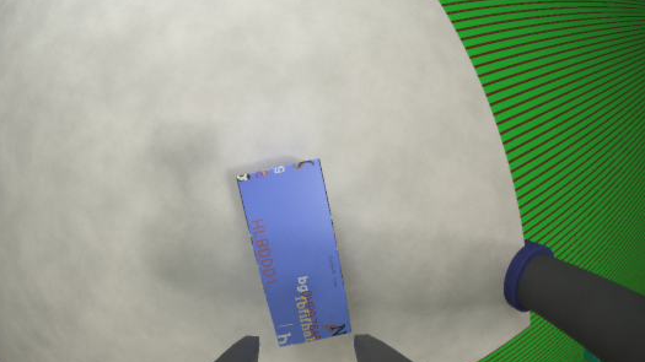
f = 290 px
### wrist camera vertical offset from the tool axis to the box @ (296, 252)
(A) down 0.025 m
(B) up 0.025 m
B

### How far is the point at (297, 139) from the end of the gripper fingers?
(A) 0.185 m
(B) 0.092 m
A

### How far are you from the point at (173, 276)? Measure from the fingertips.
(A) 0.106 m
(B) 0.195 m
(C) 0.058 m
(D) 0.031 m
B

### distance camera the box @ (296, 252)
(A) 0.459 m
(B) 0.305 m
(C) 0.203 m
C

